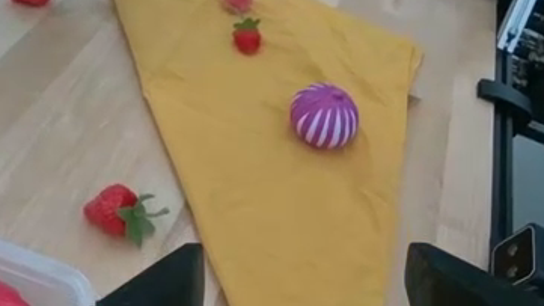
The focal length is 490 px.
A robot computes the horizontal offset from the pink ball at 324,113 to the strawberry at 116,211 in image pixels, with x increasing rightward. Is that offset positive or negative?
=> Negative
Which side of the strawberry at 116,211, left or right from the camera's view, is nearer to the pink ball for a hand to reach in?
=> Right
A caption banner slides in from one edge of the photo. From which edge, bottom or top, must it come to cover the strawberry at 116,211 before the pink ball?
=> Bottom
